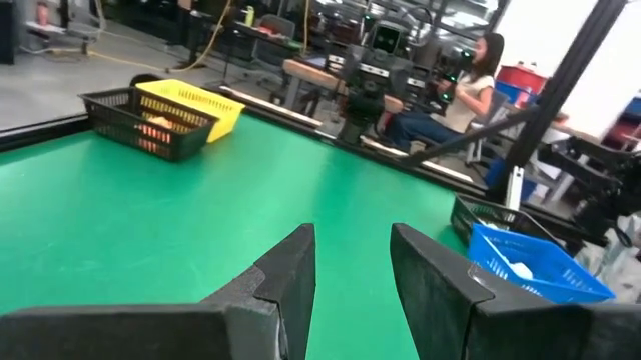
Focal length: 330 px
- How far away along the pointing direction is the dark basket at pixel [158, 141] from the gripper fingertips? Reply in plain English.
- Moving straight along its axis, the tool tip reaches the level of the dark basket at pixel [158, 141] after 0.332 m.
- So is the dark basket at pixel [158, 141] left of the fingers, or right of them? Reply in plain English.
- To grasp the dark basket at pixel [158, 141], the jaws have to slide left.
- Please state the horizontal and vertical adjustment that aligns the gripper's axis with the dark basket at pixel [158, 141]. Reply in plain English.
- To line the gripper up with the dark basket at pixel [158, 141] in its own frame, it should move 0.234 m left and 0.041 m down.
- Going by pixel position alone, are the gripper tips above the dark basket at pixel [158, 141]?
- No.
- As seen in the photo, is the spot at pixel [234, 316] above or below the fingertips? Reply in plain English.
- The spot at pixel [234, 316] appears below the fingertips in the photo.
